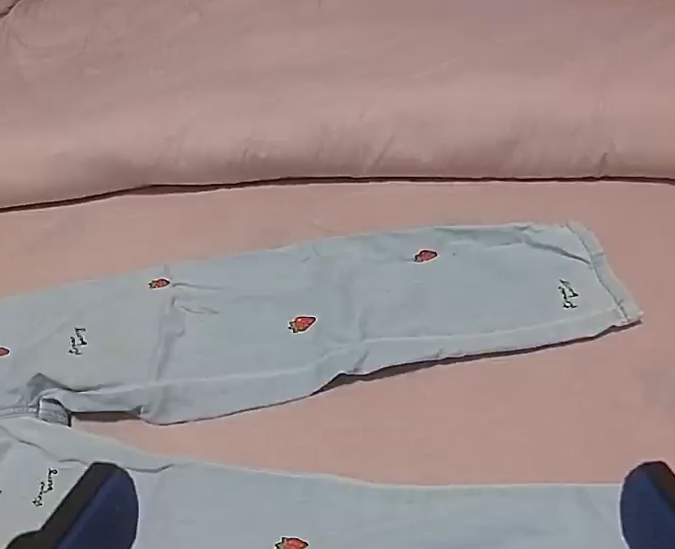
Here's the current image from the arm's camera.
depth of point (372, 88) 57.1 cm
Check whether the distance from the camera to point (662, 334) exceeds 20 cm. yes
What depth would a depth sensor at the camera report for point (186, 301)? 47.3 cm
